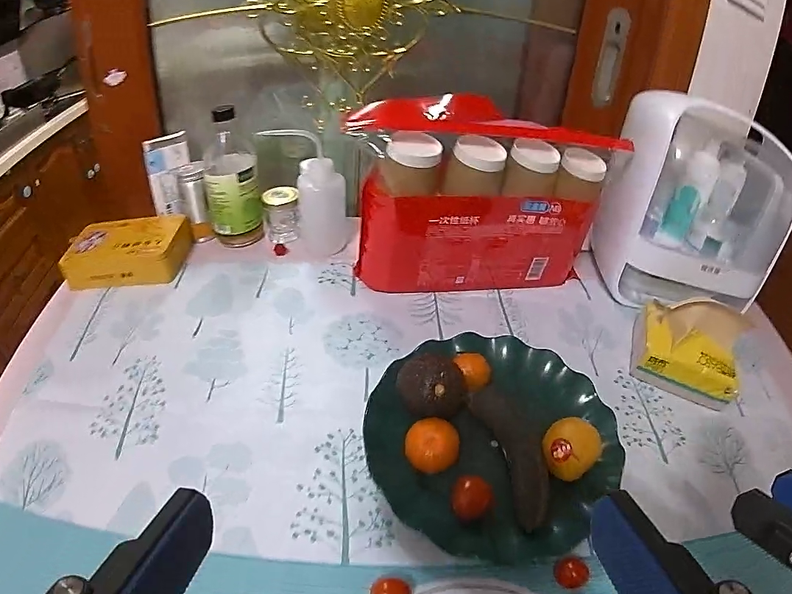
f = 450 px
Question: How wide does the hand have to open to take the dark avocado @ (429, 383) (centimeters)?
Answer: ~6.1 cm

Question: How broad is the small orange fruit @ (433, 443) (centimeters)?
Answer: ~4.5 cm

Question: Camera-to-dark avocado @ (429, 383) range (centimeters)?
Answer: ~36.7 cm

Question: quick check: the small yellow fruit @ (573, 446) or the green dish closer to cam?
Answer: the small yellow fruit

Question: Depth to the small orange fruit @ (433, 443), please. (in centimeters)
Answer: ~36.2 cm

